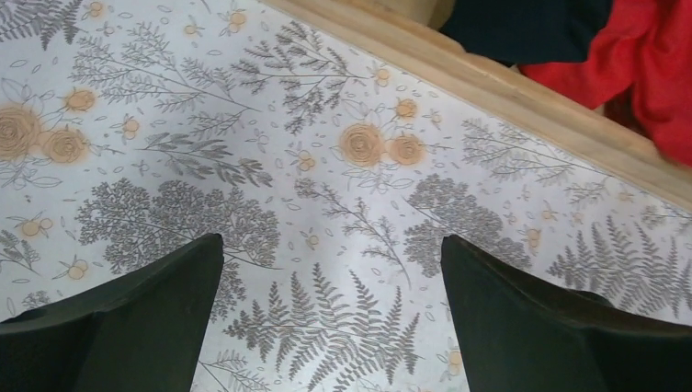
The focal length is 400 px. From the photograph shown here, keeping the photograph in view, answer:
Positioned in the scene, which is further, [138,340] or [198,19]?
[198,19]

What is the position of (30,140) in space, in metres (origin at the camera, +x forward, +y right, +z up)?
(0.300, -0.245, 0.043)

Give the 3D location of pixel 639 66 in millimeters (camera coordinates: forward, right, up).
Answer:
(359, 266, 117)

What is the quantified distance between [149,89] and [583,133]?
37.1cm

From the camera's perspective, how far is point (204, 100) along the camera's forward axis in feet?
1.079

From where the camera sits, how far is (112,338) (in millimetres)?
77

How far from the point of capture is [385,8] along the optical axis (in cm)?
31.4

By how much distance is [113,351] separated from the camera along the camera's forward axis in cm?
7.7

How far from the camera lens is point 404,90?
0.363 m

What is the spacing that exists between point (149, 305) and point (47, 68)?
1.049 ft

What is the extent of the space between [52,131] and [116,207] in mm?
79

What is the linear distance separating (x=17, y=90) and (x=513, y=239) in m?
0.433

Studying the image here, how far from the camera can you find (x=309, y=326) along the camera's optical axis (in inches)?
12.44

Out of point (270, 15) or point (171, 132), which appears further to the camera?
point (270, 15)

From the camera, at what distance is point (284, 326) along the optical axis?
1.025ft

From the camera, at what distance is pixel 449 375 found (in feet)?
1.083

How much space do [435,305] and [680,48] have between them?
1.041 ft

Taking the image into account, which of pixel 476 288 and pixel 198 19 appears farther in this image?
pixel 198 19

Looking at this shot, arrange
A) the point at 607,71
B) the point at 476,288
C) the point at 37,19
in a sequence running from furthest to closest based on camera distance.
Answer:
the point at 607,71 > the point at 37,19 > the point at 476,288

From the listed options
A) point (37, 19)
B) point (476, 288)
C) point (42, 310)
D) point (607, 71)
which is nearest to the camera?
point (42, 310)

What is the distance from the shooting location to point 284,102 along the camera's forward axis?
34.1 cm

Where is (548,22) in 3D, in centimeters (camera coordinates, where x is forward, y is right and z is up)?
(30.3, 15.5, 13.3)

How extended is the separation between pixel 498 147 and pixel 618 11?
0.158 m
